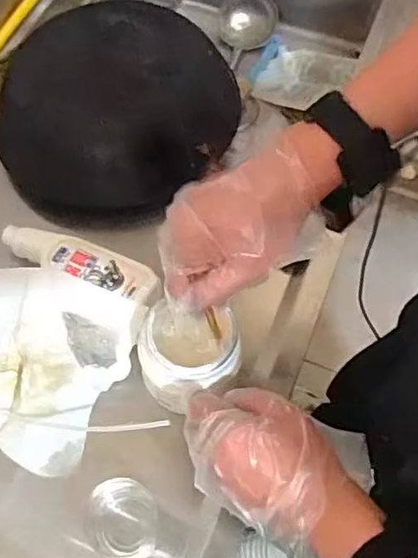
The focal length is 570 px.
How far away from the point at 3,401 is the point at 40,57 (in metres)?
0.40

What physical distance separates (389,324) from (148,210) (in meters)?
1.26

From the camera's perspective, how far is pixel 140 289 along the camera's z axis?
1.962 ft

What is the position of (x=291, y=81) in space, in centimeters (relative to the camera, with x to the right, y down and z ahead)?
(15.1, -37.0, 109.8)

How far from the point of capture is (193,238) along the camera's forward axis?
1.267 ft

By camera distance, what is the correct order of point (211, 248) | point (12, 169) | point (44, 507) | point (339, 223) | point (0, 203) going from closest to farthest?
1. point (211, 248)
2. point (339, 223)
3. point (44, 507)
4. point (12, 169)
5. point (0, 203)

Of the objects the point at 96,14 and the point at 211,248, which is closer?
the point at 211,248

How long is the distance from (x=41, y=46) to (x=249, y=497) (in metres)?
0.55

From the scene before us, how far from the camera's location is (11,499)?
0.60m

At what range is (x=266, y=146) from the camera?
387mm

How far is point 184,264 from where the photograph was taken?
0.40 meters

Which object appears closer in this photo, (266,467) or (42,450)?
(266,467)

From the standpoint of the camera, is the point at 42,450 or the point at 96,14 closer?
the point at 42,450

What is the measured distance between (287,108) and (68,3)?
0.42 metres

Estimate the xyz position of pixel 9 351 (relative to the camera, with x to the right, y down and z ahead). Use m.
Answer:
(-0.211, 0.077, 0.586)

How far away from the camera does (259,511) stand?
1.345 feet

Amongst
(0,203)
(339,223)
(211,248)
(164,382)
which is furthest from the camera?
(0,203)

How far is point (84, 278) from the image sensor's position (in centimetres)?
60.2

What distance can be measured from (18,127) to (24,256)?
152 millimetres

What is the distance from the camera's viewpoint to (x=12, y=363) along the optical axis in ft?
1.91

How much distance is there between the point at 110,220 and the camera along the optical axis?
72.1cm

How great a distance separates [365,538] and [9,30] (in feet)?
2.67

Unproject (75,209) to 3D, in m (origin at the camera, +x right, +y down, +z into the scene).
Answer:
(-0.168, -0.087, 0.707)
